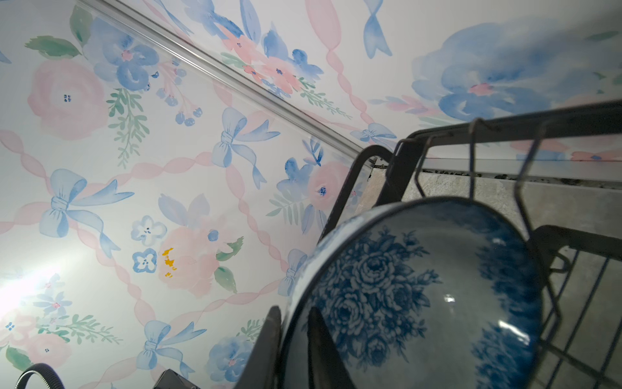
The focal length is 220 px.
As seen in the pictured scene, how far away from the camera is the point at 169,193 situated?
1.738ft

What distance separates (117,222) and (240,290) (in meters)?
0.343

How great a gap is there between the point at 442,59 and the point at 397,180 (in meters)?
0.170

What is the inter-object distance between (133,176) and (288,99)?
40.0 cm

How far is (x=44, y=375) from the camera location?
26.3cm

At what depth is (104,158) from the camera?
48.1cm

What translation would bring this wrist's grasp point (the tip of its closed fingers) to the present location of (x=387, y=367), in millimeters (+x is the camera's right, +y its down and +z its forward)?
(50, 39, 26)

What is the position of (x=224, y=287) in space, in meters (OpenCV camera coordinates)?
(-0.202, 0.241, 0.607)

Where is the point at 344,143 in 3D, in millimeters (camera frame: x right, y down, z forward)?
(134, -135, 618)

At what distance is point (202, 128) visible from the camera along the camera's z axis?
0.535 m

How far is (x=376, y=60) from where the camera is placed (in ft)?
0.907

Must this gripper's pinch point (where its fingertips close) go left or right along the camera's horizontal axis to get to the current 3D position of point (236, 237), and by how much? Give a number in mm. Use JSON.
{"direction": "left", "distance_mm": 168}

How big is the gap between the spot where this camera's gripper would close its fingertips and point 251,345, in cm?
68.8

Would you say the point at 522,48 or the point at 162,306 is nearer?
the point at 522,48

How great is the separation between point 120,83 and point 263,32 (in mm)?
364

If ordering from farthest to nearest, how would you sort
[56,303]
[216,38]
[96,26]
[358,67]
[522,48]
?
1. [56,303]
2. [96,26]
3. [216,38]
4. [358,67]
5. [522,48]

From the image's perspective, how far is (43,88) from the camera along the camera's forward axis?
0.437 m

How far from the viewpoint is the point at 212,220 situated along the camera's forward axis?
57.0 cm

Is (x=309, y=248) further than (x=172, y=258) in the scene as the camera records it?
Yes

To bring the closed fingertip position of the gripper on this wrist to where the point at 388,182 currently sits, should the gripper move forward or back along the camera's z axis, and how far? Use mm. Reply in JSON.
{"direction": "forward", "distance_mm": 54}

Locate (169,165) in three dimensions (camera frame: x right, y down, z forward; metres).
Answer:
(-0.305, -0.066, 0.522)

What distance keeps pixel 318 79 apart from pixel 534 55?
269mm

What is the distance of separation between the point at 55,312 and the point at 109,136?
15.61 inches

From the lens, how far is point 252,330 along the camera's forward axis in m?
0.650

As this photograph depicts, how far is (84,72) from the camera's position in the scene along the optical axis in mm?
454

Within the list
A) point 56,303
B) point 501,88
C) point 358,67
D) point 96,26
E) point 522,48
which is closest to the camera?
point 522,48

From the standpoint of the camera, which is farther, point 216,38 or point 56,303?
point 56,303
